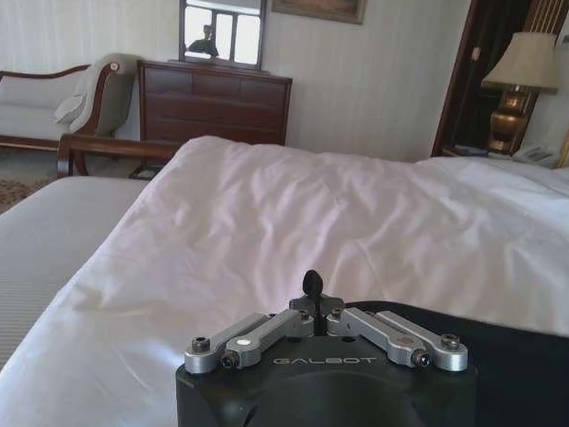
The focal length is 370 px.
- nearer the camera, the spot at pixel (71,183) or the spot at pixel (371,123): The spot at pixel (71,183)
- which nearer the spot at pixel (565,147) vs the spot at pixel (138,75): The spot at pixel (565,147)
- measured distance the spot at pixel (550,78) to the spot at pixel (212,41): 2.50 metres
- estimated depth of the spot at pixel (212,41): 3.20 metres
- depth order the spot at pixel (6,86) vs the spot at pixel (550,78) - farther: The spot at pixel (6,86)
- distance the spot at pixel (565,147) to the spot at pixel (138,75): 2.92 metres
- 3D distance between the spot at pixel (371,123) and the spot at pixel (71,183): 2.87 metres
